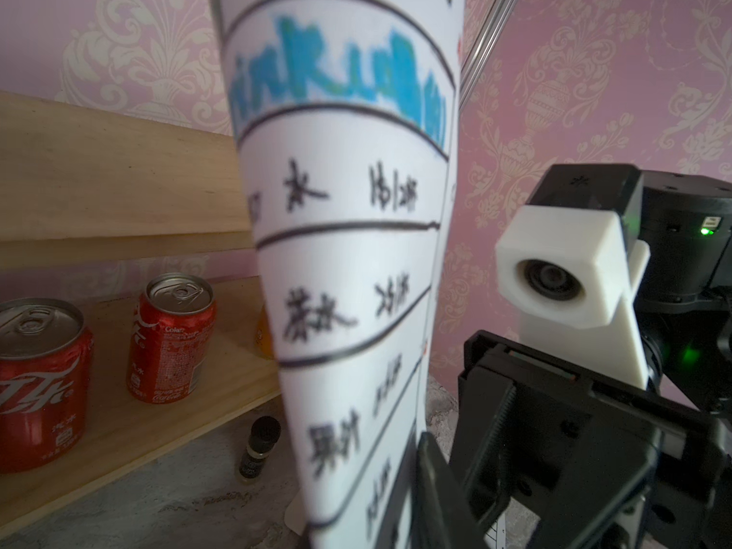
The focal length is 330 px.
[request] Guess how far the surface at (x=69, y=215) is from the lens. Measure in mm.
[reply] About 184 mm
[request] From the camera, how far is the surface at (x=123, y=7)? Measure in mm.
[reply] About 325 mm
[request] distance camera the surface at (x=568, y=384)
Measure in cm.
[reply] About 12.9 cm
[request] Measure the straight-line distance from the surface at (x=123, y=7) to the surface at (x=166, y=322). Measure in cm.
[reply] About 28.8 cm
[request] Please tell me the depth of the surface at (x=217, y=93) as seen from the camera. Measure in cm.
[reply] About 42.3 cm
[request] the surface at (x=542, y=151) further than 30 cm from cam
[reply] Yes
